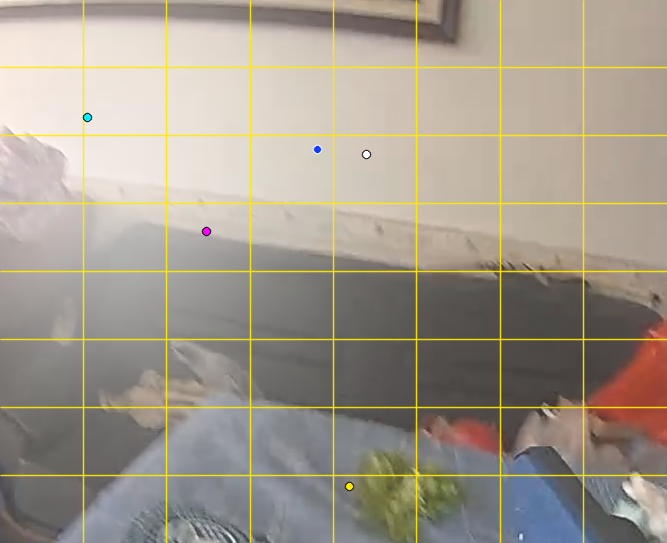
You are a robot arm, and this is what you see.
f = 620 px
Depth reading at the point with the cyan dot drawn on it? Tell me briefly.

1.99 metres, roughly.

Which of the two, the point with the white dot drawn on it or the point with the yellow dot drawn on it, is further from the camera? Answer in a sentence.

That's the point with the white dot drawn on it.

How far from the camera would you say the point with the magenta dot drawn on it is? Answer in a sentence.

It's 1.97 metres away.

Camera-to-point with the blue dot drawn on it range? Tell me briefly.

Close to 1.93 metres.

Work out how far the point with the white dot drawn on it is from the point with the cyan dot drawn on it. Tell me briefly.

Around 0.98 metres.

